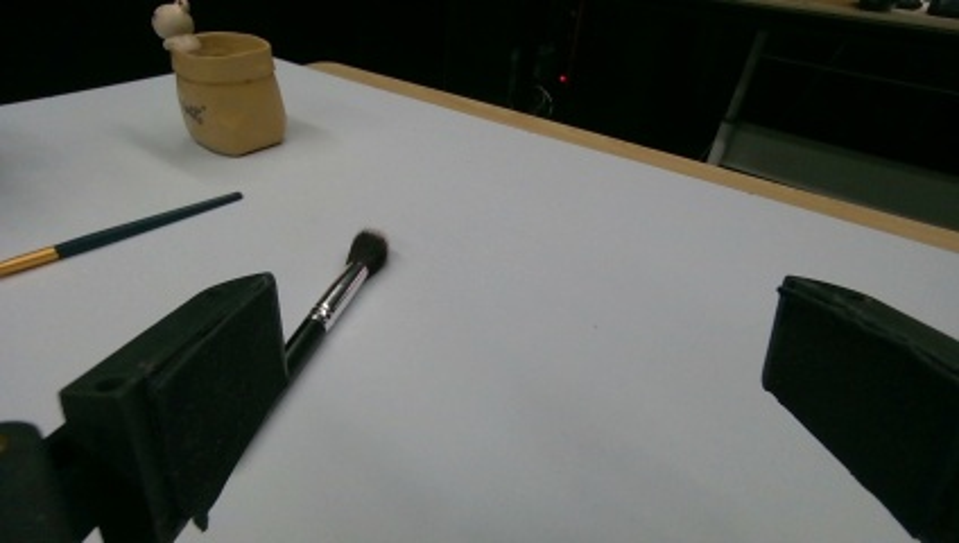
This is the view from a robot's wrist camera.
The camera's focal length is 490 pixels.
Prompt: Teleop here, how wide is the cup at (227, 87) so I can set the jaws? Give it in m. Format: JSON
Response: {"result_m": 0.075}

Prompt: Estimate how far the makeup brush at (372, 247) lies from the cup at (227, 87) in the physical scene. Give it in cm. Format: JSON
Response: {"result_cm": 20.1}

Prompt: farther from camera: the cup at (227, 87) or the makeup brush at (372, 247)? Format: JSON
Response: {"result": "cup"}

